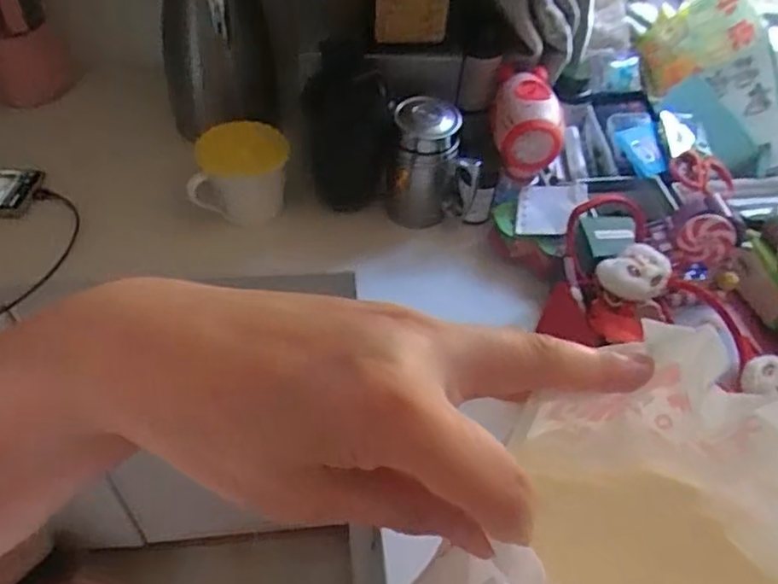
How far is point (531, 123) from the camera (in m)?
0.714
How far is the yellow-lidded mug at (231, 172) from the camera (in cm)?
70.7
